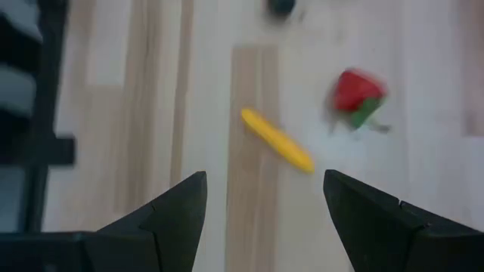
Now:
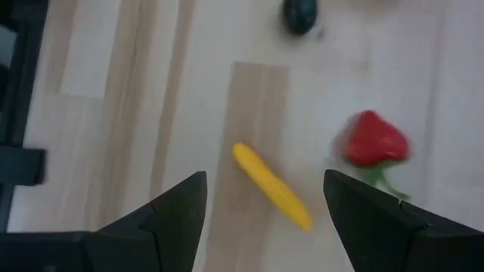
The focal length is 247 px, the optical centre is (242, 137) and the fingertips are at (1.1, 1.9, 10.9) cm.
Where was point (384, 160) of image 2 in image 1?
[366, 102]
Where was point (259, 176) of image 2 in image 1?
[265, 132]
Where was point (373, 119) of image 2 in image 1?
[352, 72]
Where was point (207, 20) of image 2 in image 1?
[205, 14]
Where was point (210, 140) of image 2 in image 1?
[220, 109]
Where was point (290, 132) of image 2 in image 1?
[286, 94]
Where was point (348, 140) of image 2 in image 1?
[335, 92]
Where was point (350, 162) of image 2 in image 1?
[339, 110]
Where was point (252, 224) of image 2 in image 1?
[264, 175]
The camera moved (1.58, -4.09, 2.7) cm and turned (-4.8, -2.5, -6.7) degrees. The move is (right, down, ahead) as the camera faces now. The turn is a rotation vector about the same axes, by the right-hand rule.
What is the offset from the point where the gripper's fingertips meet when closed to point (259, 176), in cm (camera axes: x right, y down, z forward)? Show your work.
In image 1: (265, 132)
Lens distortion: small
Without the rotation = (265, 132) rotated by (4.8, 2.5, 6.7) degrees = (278, 115)
Parallax in y = 115 − 176 = -61 px
Pixels from centre = 115 − 137 = -22 px
Depth = (focal length × move down − pixels from centre × move ahead) / parallax = (247 × (-4.09) − (-22) × 2.7) / (-61) = (-1010.23 − (-59.4)) / (-61) = -950.83 / (-61) = 15.6 cm
Right of the camera = (x − centre x) × depth / focal length = (259 − 242) × 15.6 / 247 = 1.1 cm
Down from the camera = (y − centre y) × depth / focal length = (176 − 137) × 15.6 / 247 = 2.5 cm
Offset = (right, down, depth) − fingertips = (1.1, 2.5, 15.6) − (1.1, 1.9, 10.9) = (0.0, 0.6, 4.7) cm
Between the fingers? no
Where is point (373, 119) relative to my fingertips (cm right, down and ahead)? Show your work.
In image 1: (352, 72)
Lens distortion: small
Without the rotation = (352, 72) rotated by (4.8, 2.5, 6.7) degrees = (376, 62)
Parallax in y = 62 − 119 = -57 px
Pixels from centre = 62 − 137 = -75 px
Depth = (focal length × move down − pixels from centre × move ahead) / parallax = (247 × (-4.09) − (-75) × 2.7) / (-57) = (-1010.23 − (-202.5)) / (-57) = -807.73 / (-57) = 14.2 cm
Right of the camera = (x − centre x) × depth / focal length = (373 − 242) × 14.2 / 247 = 7.5 cm
Down from the camera = (y − centre y) × depth / focal length = (119 − 137) × 14.2 / 247 = -1.0 cm
Offset = (right, down, depth) − fingertips = (7.5, -1.0, 14.2) − (1.1, 1.9, 10.9) = (6.4, -2.9, 3.3) cm
Between the fingers? no
